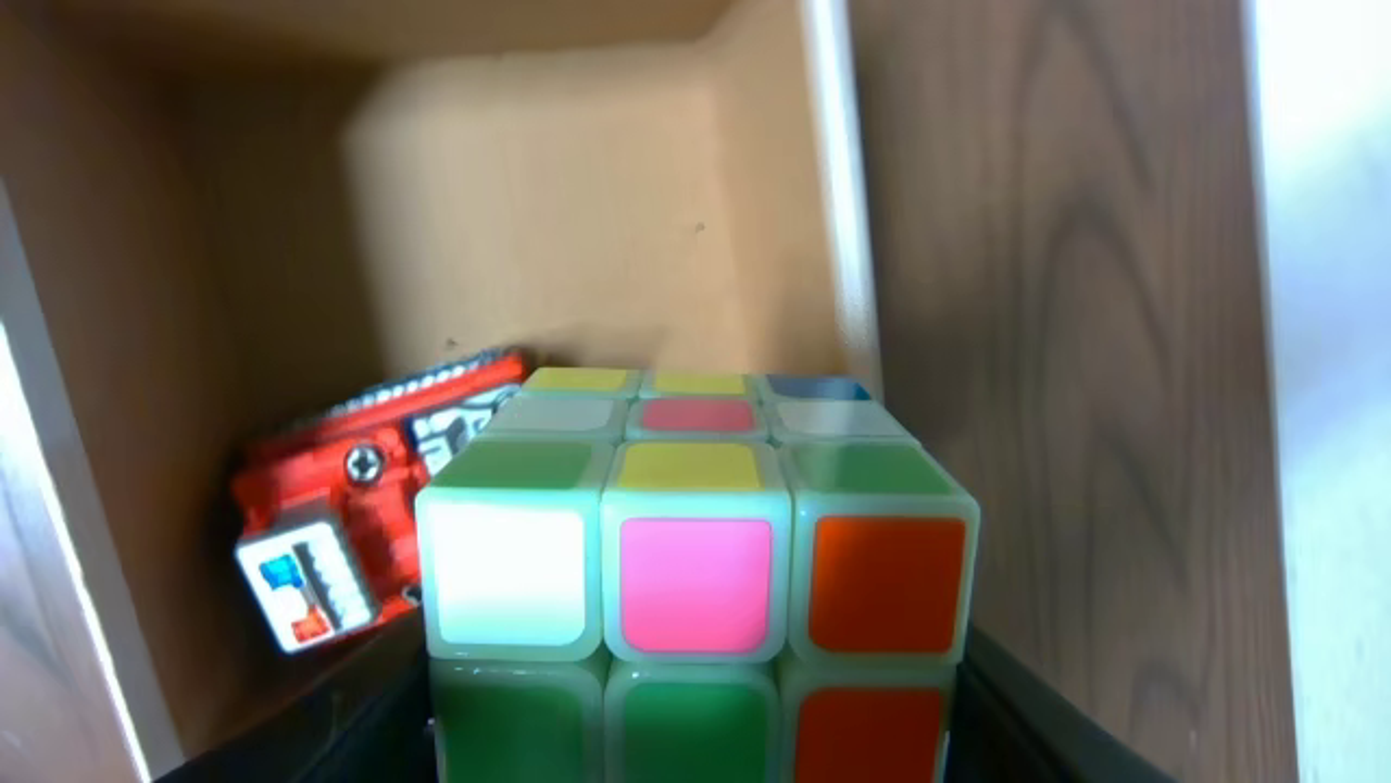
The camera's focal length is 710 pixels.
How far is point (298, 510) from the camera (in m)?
0.178
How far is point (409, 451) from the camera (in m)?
0.194
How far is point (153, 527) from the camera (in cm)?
17.3
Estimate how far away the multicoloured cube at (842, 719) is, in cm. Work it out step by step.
True size ≈ 1.8 cm
Endpoints: (783, 719), (948, 719)
Size in pixels = 948 − 783 = 165 px
Distance = focal length × true size ÷ size in pixels = 710 × 1.8 ÷ 165 = 7.7 cm
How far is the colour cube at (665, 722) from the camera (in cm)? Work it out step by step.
True size ≈ 1.8 cm
Endpoints: (605, 722), (777, 722)
Size in pixels = 777 − 605 = 172 px
Distance = focal length × true size ÷ size in pixels = 710 × 1.8 ÷ 172 = 7.4 cm
